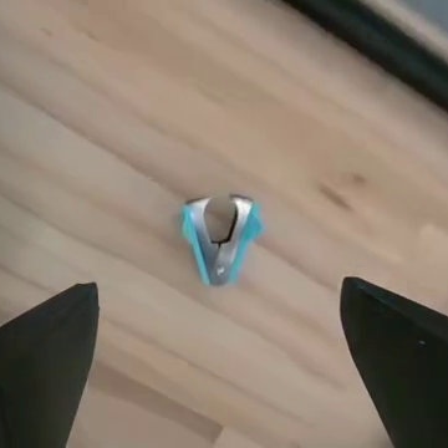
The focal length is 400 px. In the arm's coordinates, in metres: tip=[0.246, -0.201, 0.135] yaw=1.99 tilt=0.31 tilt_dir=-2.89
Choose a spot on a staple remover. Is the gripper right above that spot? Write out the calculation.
Staple remover: pixel (225, 244)
Where the gripper would land: (189, 244)
Offset right in the image ≈ 0.021 m
Offset up in the image ≈ 0.000 m
Image right, in the arm's axes = (cos(yaw), sin(yaw)) = (cos(1.99), sin(1.99)) = (-0.407, 0.913)
Image up, in the arm's axes = (-sin(yaw), cos(yaw)) = (-0.913, -0.407)
Move = offset right · image right + offset up · image up = 0.021 · (-0.407, 0.913) + 0.000 · (-0.913, -0.407) = (-0.009, 0.019) m
New position = tip + move = (0.246, -0.201) + (-0.009, 0.019) = (0.237, -0.182) m
Length of the move = √((-0.009)² + 0.019²) = 0.021 m
Lined up (within 0.02 m)? 0.021 ≥ 0.02, so no
